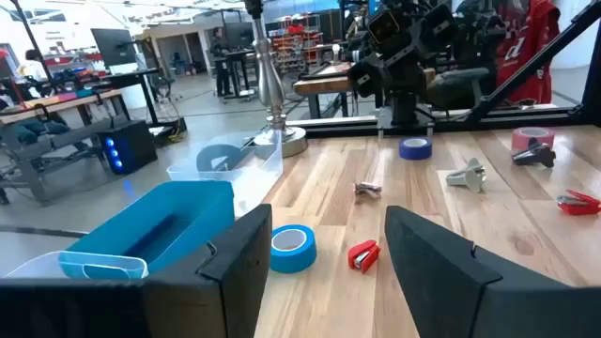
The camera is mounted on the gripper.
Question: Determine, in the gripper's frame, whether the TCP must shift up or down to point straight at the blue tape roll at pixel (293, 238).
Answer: Down

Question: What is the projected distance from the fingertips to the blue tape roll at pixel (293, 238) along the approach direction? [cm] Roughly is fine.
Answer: Approx. 23 cm

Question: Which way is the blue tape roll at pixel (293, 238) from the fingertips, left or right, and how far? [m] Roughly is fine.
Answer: Left 0.02 m

